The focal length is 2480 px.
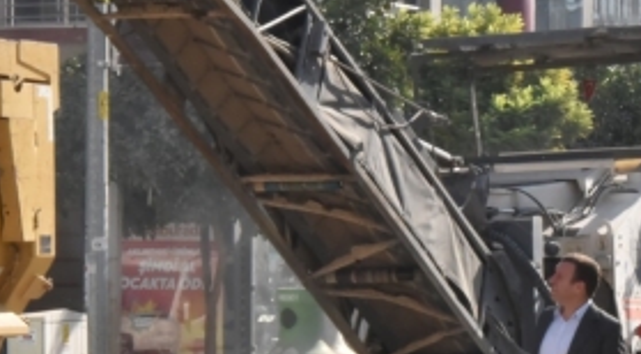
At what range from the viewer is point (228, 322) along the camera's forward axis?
75.2 ft

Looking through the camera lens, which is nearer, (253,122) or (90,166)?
(253,122)

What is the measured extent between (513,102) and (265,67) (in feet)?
41.7

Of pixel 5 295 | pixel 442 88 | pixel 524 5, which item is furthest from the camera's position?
pixel 524 5

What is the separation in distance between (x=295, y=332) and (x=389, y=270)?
135 inches

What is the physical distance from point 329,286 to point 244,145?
4.33ft

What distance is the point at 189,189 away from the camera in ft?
77.7

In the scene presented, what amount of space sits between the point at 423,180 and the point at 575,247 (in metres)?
1.58

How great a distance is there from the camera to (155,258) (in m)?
23.9

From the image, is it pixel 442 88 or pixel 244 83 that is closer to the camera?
pixel 244 83

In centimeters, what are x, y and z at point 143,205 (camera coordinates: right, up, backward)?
(-178, -29, -2496)

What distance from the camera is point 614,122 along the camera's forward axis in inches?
1127

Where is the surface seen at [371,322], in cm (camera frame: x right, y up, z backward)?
(35, -102, -1734)

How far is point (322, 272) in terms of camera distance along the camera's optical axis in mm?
16643

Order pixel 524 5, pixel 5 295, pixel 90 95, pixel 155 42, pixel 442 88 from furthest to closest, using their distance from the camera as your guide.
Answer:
1. pixel 524 5
2. pixel 442 88
3. pixel 90 95
4. pixel 155 42
5. pixel 5 295

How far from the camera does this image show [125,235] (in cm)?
2518

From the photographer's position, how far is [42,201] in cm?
1261

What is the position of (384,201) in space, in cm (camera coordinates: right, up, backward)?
(41, -15, -1582)

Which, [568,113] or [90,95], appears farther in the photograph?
[568,113]

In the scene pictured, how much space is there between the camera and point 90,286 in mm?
19582

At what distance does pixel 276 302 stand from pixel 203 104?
244 inches

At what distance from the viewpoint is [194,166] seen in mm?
23728

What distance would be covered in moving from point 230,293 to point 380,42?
146 inches
